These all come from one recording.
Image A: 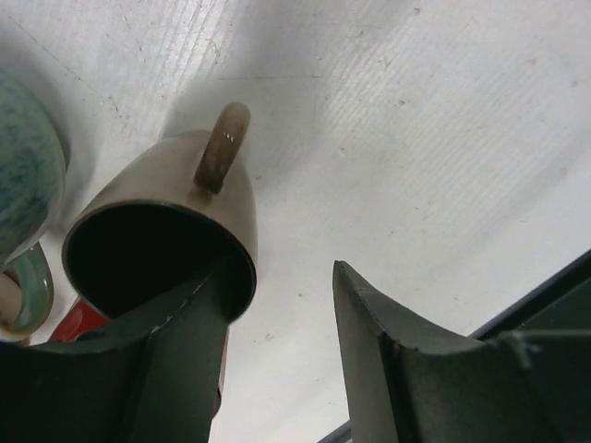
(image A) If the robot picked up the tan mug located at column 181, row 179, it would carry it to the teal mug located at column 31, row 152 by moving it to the left in the frame.
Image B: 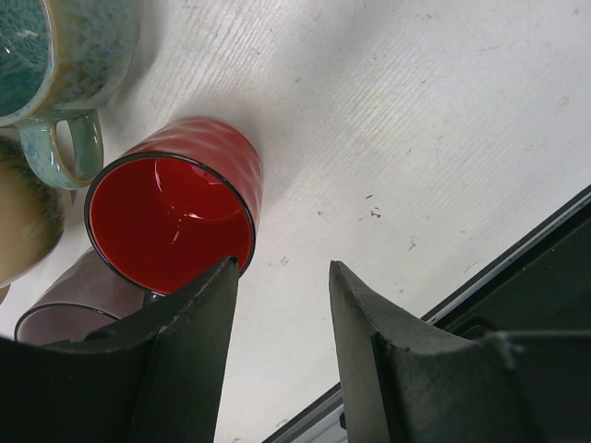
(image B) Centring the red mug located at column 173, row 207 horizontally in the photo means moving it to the right.
